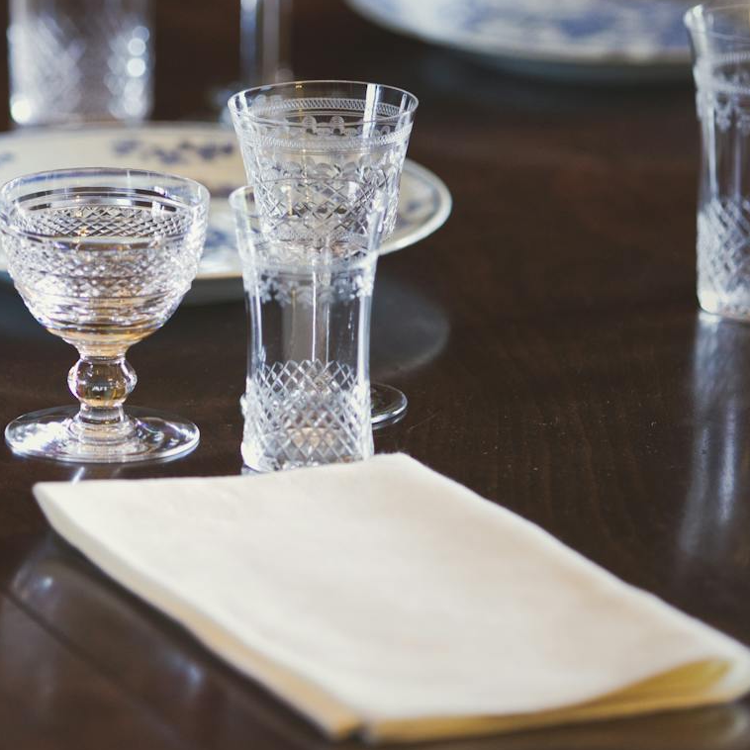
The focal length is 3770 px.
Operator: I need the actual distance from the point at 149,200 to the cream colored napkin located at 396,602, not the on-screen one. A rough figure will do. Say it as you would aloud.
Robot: twenty-one centimetres
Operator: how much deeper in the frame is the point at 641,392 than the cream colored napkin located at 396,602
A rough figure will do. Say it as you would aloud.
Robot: twenty centimetres
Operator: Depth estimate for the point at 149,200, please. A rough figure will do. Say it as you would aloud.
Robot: one hundred thirty-six centimetres
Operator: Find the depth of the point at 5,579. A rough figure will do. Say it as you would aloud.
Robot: one hundred twenty-five centimetres
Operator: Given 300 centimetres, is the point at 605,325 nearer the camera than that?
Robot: yes
